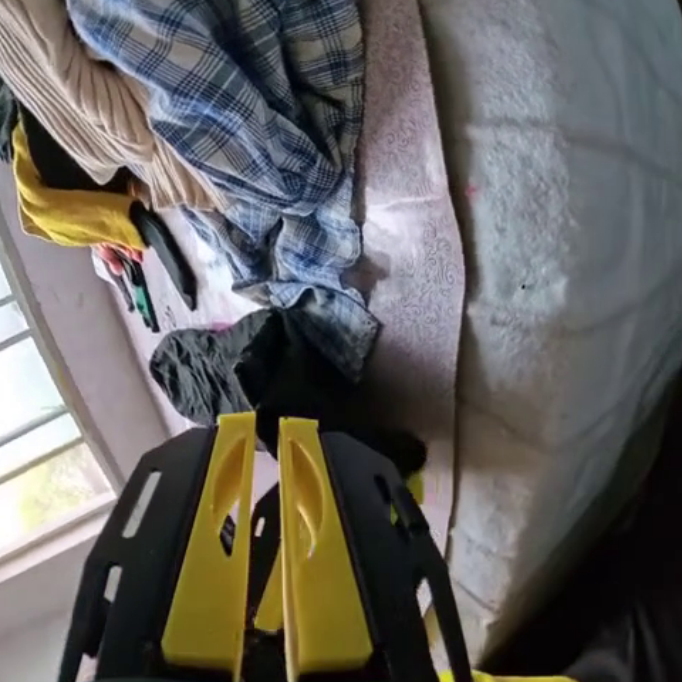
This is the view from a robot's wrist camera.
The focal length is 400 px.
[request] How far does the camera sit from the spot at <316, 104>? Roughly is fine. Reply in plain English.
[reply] 0.34 m or so.
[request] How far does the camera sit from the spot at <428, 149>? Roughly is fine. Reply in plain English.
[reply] 0.29 m or so.
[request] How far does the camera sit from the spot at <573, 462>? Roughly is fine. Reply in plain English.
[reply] 0.33 m or so.
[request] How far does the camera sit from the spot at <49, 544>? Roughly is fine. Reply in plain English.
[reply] 2.42 m or so.
